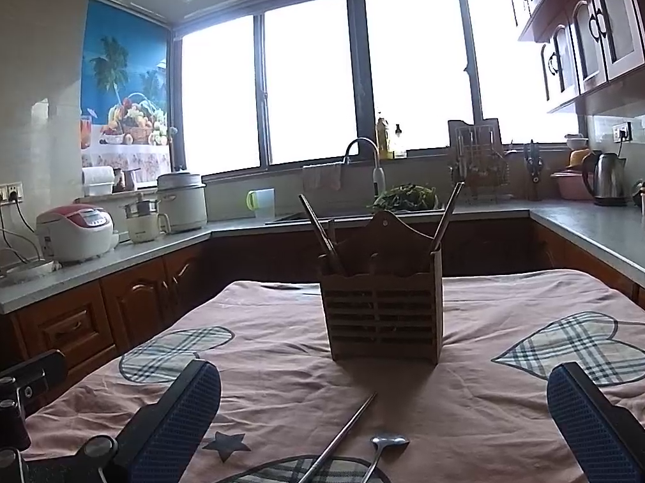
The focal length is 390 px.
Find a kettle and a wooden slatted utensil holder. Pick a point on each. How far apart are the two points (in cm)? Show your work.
Kettle: at (601, 169), depth: about 143.2 cm
Wooden slatted utensil holder: at (385, 311), depth: about 47.2 cm
Difference across the image: about 99.9 cm
Depth difference = 143.2 - 47.2 = 96.0 cm
Distance = sqrt(difference across the image^2 + depth difference^2) = sqrt(99.9^2 + 96.0^2) = 138.5 cm
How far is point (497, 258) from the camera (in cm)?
153.3
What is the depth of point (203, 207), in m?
1.90
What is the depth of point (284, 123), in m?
2.35
